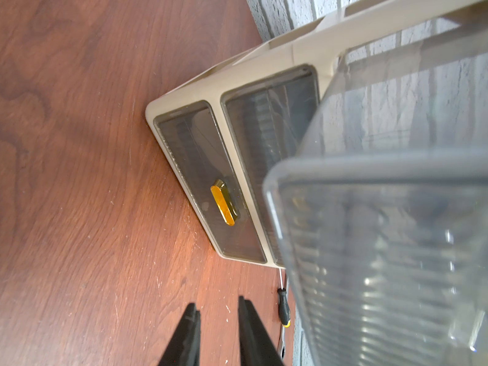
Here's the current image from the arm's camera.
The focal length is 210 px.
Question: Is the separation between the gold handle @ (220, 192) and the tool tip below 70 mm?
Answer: No

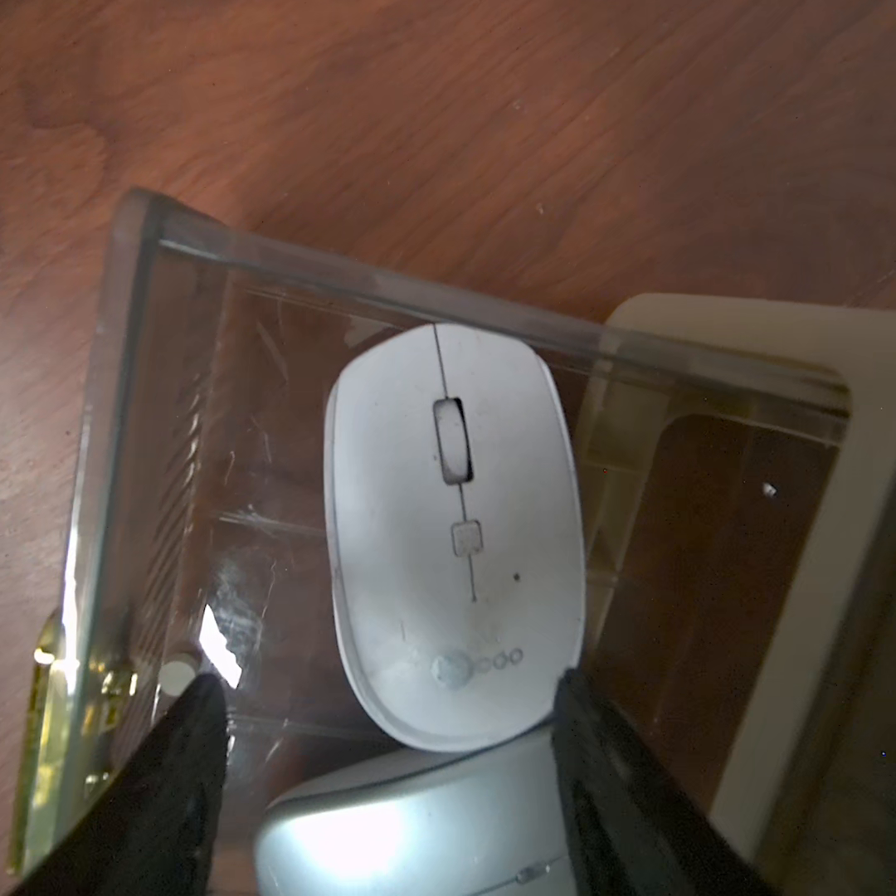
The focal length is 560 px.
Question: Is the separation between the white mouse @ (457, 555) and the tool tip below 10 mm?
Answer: No

